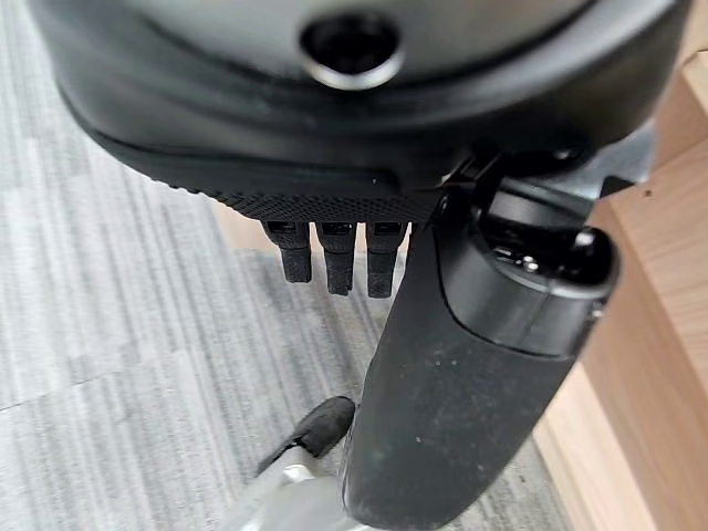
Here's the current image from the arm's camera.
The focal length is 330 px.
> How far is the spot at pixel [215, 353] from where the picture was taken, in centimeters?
56.8 centimeters
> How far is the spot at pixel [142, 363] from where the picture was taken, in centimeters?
54.6 centimeters
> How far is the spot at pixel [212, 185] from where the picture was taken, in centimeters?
6.5 centimeters
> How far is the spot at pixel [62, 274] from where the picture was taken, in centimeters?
55.8 centimeters
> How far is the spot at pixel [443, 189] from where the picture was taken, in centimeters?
7.0 centimeters
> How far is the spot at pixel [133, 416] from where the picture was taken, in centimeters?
52.5 centimeters
